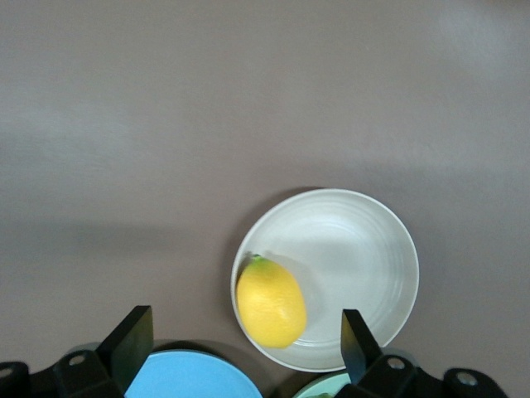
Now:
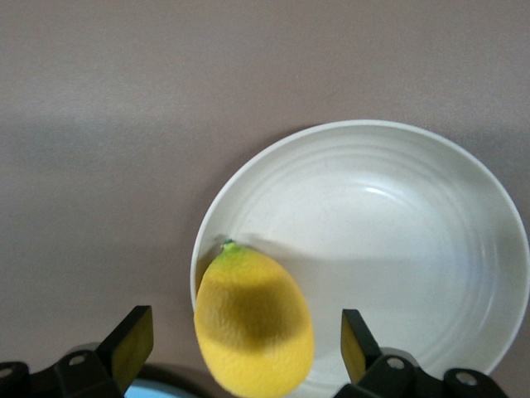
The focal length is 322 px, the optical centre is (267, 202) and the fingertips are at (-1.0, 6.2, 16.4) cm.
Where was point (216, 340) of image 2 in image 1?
[255, 310]
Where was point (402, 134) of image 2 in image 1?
[353, 196]
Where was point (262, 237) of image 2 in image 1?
[273, 253]
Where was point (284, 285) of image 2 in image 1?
[291, 280]
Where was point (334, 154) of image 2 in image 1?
[317, 205]
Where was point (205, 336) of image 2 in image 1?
[248, 308]
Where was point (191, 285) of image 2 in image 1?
[232, 280]
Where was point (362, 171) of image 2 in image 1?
[332, 215]
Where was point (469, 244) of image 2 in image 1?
[389, 257]
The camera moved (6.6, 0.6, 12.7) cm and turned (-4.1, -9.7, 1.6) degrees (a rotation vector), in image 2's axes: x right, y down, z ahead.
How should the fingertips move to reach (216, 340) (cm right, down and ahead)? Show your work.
Match in image 1: (255, 310)
Lens distortion: small
Without the rotation = (255, 310) rotated by (4.1, 9.7, -1.6) degrees = (312, 285)
Shift in x = 312 - 216 = 96 px
Pixels from centre = 312 - 267 = 45 px
Depth = (focal length * move right - pixels from centre * move ahead) / shift = (322 * 6.6 - 45 * 12.7) / 96 = (2125.2 - 571.5) / 96 = 1553.7 / 96 = 16.2 cm
Right of the camera = (x - centre x) * depth / focal length = (216 - 267) * 16.2 / 322 = -2.6 cm
Down from the camera = (y - centre y) * depth / focal length = (340 - 202) * 16.2 / 322 = 6.9 cm
Offset = (right, down, depth) - fingertips = (-2.6, 6.9, 16.2) - (-1.0, 6.2, 16.4) = (-1.6, 0.7, -0.2) cm
Between the fingers? yes
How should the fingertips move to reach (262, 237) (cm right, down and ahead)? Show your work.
Match in image 1: (273, 253)
Lens distortion: small
Without the rotation = (273, 253) rotated by (4.1, 9.7, -1.6) degrees = (329, 229)
Shift in x = 329 - 262 = 67 px
Pixels from centre = 329 - 267 = 62 px
Depth = (focal length * move right - pixels from centre * move ahead) / shift = (322 * 6.6 - 62 * 12.7) / 67 = (2125.2 - 787.4) / 67 = 1337.8 / 67 = 20.0 cm
Right of the camera = (x - centre x) * depth / focal length = (262 - 267) * 20.0 / 322 = -0.3 cm
Down from the camera = (y - centre y) * depth / focal length = (237 - 202) * 20.0 / 322 = 2.2 cm
Offset = (right, down, depth) - fingertips = (-0.3, 2.2, 20.0) - (-1.0, 6.2, 16.4) = (0.7, -4.0, 3.6) cm
Between the fingers? no
